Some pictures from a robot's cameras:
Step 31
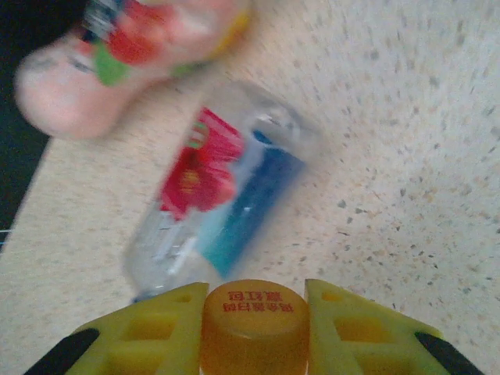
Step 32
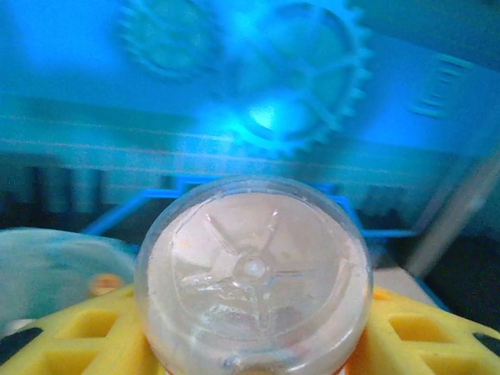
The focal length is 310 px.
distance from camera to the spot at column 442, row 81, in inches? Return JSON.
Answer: {"estimate_in": 23.7}
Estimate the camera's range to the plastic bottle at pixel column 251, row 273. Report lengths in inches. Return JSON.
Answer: {"estimate_in": 2.8}
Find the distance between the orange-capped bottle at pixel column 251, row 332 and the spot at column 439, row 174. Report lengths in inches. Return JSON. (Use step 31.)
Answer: {"estimate_in": 4.7}
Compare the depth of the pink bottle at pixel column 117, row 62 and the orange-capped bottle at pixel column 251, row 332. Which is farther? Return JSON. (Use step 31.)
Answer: {"estimate": "pink bottle"}
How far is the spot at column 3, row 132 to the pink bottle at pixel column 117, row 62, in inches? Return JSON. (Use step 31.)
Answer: {"estimate_in": 6.7}
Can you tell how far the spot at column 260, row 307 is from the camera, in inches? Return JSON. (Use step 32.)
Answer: {"estimate_in": 2.5}
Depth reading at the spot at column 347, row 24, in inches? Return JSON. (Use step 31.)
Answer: {"estimate_in": 6.4}
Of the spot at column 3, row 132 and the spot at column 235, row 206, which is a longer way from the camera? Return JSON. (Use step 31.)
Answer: {"estimate": "spot at column 3, row 132"}
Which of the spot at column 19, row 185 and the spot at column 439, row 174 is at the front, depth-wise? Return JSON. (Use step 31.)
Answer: {"estimate": "spot at column 439, row 174"}
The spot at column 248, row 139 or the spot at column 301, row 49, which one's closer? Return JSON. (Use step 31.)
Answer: {"estimate": "spot at column 248, row 139"}
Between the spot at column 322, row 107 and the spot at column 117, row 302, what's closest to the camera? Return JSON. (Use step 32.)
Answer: {"estimate": "spot at column 117, row 302"}
